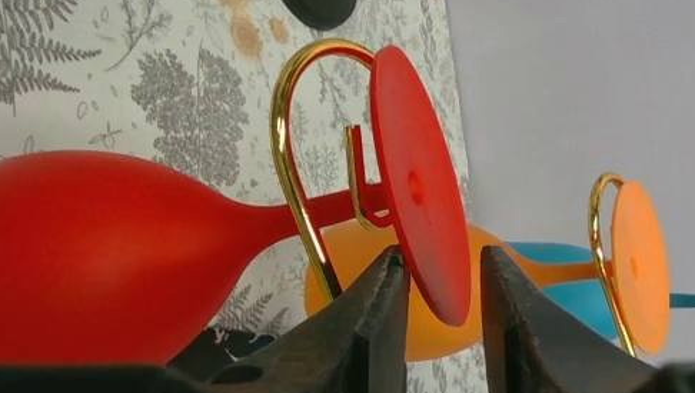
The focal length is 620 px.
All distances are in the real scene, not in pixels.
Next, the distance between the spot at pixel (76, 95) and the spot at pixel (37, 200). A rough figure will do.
0.18 metres

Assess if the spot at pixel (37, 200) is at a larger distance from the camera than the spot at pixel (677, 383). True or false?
true

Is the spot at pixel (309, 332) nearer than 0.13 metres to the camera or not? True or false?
true

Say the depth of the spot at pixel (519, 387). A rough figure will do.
0.09 metres

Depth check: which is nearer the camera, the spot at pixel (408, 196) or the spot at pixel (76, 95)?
the spot at pixel (408, 196)

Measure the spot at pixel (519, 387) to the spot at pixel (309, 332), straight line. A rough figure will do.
0.03 metres

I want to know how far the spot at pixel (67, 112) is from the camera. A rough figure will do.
0.34 metres

